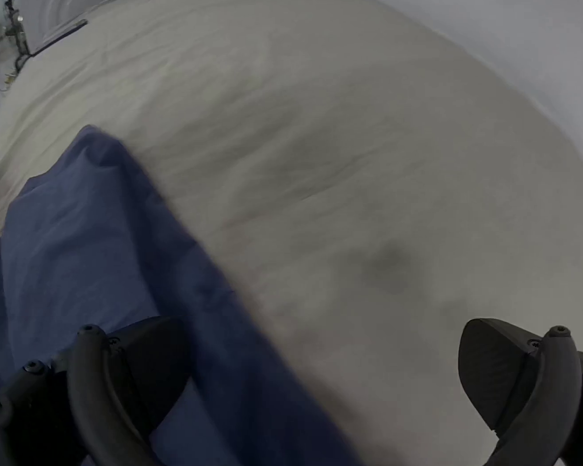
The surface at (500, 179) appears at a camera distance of 8.0 in.
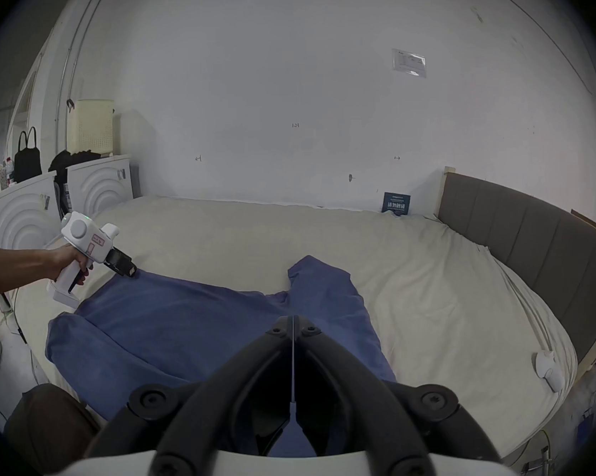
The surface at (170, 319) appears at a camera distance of 12.1 in.
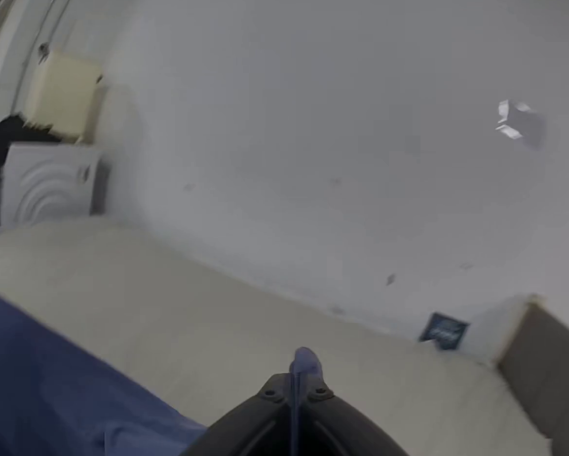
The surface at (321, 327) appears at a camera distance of 34.9 in.
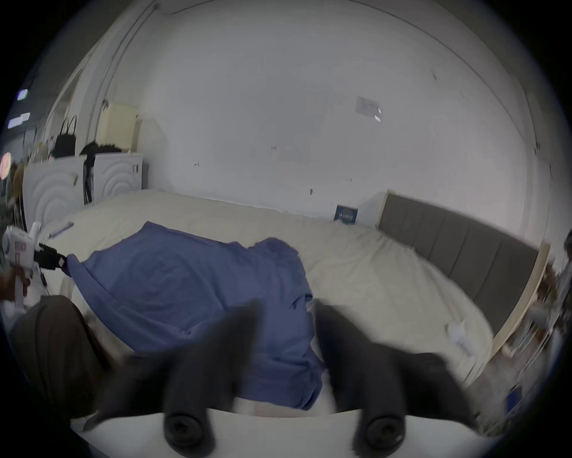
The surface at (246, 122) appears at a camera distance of 44.4 in.
